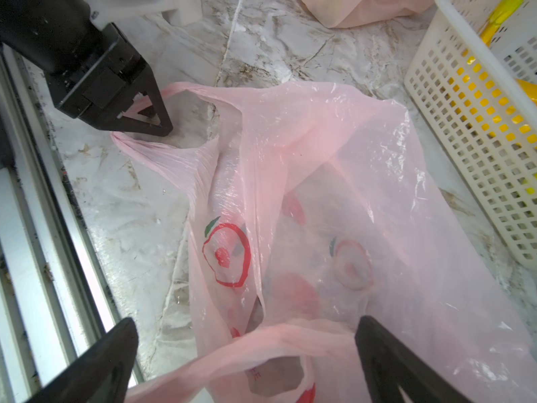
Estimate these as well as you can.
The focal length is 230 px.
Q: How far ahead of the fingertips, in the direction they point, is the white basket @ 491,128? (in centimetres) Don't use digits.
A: Nineteen centimetres
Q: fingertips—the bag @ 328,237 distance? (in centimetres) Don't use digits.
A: Eighteen centimetres
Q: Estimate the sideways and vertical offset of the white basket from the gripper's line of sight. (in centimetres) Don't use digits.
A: Twenty-seven centimetres right, four centimetres up
